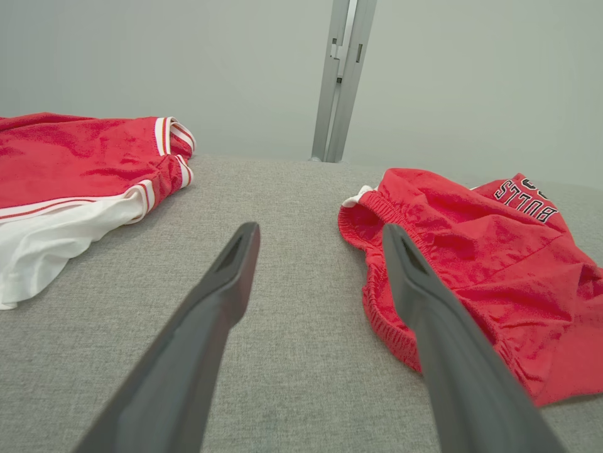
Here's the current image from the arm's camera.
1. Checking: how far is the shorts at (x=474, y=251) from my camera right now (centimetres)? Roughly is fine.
25 cm
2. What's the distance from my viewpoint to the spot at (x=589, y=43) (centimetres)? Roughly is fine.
64 cm
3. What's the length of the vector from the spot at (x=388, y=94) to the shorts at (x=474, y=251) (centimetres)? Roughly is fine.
53 cm
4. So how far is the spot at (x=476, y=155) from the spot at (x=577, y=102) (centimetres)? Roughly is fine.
28 cm
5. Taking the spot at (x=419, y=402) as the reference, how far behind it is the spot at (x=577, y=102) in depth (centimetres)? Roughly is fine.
54 cm
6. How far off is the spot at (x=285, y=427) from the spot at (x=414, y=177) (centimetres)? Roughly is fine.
25 cm
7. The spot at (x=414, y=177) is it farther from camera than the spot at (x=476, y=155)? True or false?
false
